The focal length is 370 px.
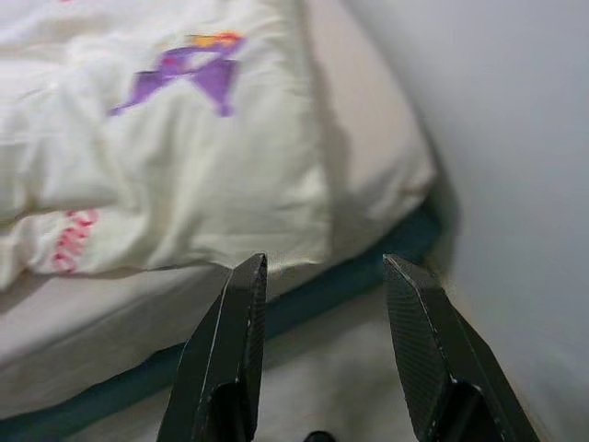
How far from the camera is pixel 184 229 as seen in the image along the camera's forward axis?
13.34 inches

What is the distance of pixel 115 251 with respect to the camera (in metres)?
0.353

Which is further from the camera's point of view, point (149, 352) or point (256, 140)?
point (149, 352)

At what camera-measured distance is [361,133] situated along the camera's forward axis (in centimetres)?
39.9

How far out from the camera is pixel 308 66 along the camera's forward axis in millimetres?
395

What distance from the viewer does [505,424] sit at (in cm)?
6.2

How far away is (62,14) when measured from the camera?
0.417 m

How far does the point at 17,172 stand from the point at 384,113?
36.4 centimetres

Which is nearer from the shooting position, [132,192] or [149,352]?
[132,192]

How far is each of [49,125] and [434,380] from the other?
38.7cm

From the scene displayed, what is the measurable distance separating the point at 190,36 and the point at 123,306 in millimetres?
279

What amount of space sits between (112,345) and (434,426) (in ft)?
1.443

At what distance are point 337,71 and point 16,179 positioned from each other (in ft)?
1.127

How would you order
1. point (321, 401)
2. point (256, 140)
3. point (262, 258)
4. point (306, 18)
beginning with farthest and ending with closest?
point (321, 401) → point (306, 18) → point (256, 140) → point (262, 258)

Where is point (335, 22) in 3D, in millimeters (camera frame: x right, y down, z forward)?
(51, -243, 465)

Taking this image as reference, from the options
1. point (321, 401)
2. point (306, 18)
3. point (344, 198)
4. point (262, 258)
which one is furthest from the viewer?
point (321, 401)

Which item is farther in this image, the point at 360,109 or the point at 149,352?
the point at 149,352

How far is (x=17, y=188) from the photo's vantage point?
0.340 metres

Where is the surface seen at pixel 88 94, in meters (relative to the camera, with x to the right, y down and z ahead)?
(-0.195, -0.116, 0.353)

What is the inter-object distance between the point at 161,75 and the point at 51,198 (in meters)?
0.154

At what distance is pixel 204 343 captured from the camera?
7.5cm

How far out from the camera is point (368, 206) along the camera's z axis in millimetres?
404

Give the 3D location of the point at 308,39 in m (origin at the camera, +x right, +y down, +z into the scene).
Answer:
(0.017, -0.212, 0.444)
